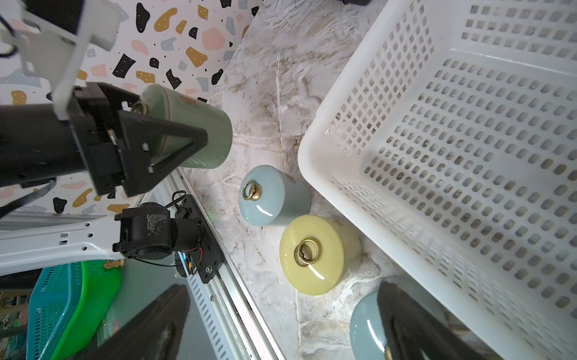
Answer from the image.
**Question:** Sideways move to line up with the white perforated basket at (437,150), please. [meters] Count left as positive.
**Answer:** -0.183

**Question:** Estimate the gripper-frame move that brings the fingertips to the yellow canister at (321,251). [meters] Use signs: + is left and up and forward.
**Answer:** [-0.037, -0.066, 0.091]

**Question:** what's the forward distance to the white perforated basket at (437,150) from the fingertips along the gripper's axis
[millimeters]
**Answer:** 170

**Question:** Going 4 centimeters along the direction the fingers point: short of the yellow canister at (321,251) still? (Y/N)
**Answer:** Y

